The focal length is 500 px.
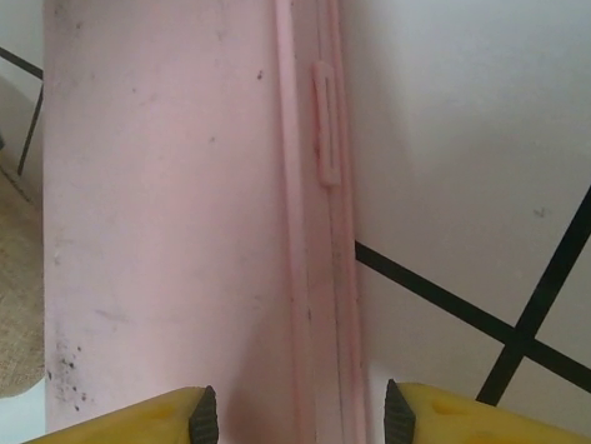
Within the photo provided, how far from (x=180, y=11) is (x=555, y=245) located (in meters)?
0.094

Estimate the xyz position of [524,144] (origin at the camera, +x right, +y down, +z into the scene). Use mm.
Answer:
(45, -15, 98)

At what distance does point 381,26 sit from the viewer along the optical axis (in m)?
0.117

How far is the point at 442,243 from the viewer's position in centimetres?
10.6

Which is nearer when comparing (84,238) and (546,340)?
(546,340)

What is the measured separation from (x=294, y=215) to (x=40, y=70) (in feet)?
0.542

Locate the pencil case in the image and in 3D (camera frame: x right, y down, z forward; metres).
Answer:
(178, 175), at (-0.026, -0.010, 0.111)

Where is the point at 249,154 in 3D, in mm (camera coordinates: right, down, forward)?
(-9, -14, 101)

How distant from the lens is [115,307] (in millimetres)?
120

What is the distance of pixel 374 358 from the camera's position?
0.113 meters

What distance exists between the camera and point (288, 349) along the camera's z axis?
0.094m

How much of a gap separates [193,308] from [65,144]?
0.064m

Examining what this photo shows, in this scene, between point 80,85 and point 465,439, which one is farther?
point 80,85

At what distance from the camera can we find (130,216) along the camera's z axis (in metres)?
0.119

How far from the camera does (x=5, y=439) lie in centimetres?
20.4

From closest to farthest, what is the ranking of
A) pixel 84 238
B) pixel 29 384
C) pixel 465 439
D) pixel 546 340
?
pixel 465 439, pixel 546 340, pixel 84 238, pixel 29 384

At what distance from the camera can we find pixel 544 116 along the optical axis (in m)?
0.097

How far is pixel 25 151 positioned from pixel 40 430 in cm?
11.5
